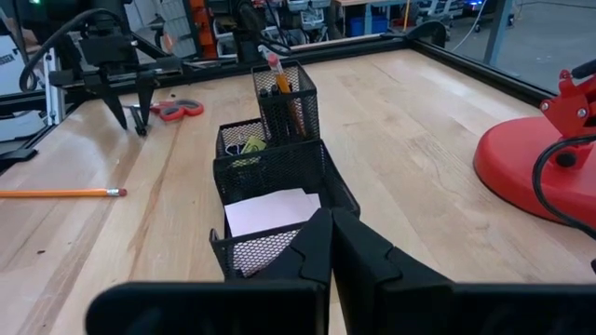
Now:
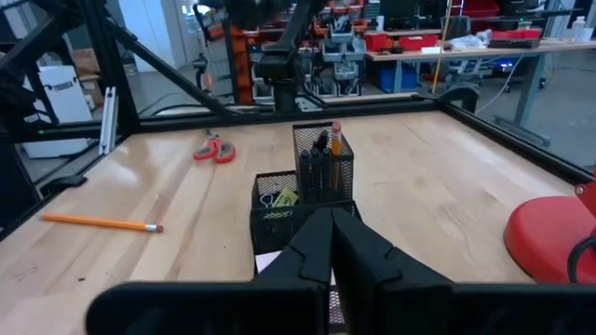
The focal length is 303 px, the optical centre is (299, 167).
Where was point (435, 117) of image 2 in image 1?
[405, 55]
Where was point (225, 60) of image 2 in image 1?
[183, 17]
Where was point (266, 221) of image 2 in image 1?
[232, 169]
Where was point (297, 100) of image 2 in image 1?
[260, 49]
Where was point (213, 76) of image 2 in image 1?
[173, 37]
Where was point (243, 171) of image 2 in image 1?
[209, 127]
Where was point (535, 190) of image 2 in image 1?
[504, 116]
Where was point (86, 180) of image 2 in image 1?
[36, 152]
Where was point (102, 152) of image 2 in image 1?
[52, 122]
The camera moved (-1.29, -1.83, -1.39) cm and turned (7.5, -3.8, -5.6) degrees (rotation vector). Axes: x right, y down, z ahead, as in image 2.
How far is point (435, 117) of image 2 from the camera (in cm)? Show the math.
Same point in image 1: (405, 55)
Lens distortion: small
With the camera's turn undone = (405, 55) rotated by (-7.5, 3.8, 5.6) degrees = (432, 107)
Parallax in y = 107 - 117 = -10 px
Pixels from centre = 107 - 167 = -60 px
Depth = (focal length * move down - pixels from centre * move ahead) / parallax = (303 * (-1.83) - (-60) * (-1.39)) / (-10) = (-554.49 - 83.4) / (-10) = -637.89 / (-10) = 63.8 cm
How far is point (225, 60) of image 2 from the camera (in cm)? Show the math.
Same point in image 1: (183, 17)
Lens distortion: small
With the camera's turn undone = (183, 17) rotated by (-7.5, 3.8, 5.6) degrees = (223, 57)
Parallax in y = 57 - 60 = -3 px, too small to triangulate
Depth by eye: about 232.6 cm
